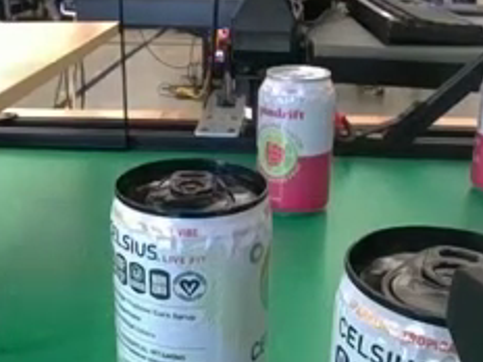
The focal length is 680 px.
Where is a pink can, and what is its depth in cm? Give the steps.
Location: (296, 94)
Endpoints: (295, 67), (295, 211)
Apparent size = 211 - 67 = 144 px
True size ~ 12.2 cm
Depth = focal length * true size / apparent size = 680 * 12.2 / 144 = 57.6 cm
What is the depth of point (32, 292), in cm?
47.4
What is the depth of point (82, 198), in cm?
63.0
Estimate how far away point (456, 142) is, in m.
0.698
